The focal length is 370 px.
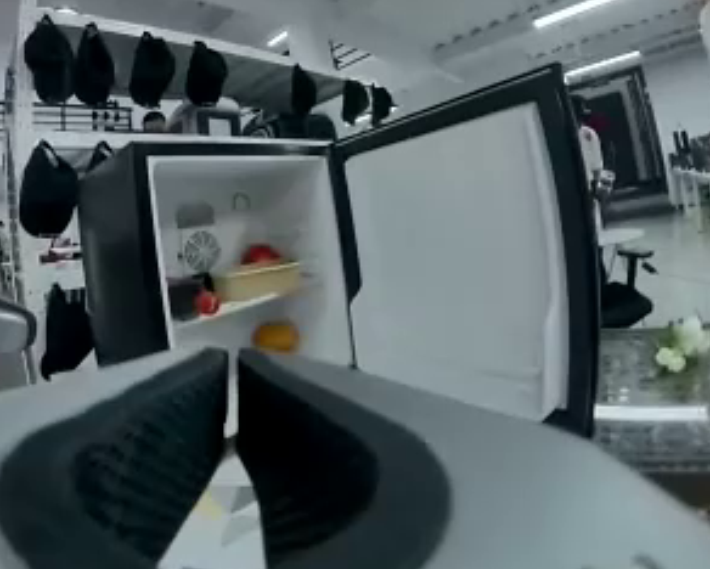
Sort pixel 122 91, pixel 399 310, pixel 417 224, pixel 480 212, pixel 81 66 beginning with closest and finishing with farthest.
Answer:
pixel 480 212, pixel 417 224, pixel 399 310, pixel 81 66, pixel 122 91

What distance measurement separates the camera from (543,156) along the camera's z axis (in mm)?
427

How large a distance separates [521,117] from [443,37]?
4.44m

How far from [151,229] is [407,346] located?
17.69 inches

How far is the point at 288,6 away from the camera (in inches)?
86.31

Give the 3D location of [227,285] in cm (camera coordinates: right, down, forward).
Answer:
(-21.1, 0.9, 60.5)

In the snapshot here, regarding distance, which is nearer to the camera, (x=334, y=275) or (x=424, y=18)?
(x=334, y=275)

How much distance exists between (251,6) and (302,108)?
1208mm

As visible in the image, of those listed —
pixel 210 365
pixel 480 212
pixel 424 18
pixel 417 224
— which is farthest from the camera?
pixel 424 18

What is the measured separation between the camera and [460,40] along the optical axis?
13.004 feet

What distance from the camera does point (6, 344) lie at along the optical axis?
0.15 meters

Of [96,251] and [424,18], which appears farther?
[424,18]

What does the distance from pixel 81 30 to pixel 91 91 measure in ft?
0.76

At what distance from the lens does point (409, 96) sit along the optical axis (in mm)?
4675

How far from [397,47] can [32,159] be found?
3791 mm

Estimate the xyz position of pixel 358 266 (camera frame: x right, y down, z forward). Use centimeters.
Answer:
(0.7, -3.2, 69.2)

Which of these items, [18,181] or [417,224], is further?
[18,181]

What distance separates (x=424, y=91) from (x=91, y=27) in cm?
461.6

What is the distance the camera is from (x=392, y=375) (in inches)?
26.29

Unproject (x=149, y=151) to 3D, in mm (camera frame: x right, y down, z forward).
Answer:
(-261, -163, 400)

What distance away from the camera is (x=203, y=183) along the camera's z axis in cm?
68.8

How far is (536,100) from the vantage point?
411 millimetres

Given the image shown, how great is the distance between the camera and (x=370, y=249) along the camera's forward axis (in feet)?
2.19
